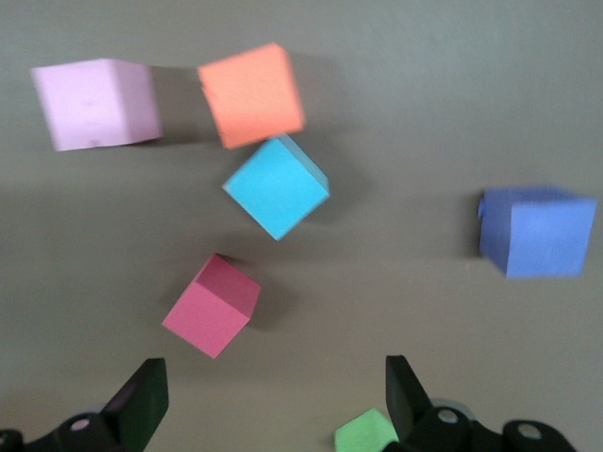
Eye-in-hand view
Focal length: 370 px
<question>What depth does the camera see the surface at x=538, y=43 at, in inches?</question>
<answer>About 12 in.</answer>
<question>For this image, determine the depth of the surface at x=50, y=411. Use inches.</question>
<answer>About 18 in.</answer>
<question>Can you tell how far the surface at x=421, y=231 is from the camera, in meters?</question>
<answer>About 0.35 m.</answer>
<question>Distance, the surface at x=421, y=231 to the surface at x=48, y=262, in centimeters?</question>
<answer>About 39 cm.</answer>
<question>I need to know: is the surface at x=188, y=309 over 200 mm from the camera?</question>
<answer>Yep.</answer>
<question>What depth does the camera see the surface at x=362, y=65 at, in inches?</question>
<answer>About 12 in.</answer>
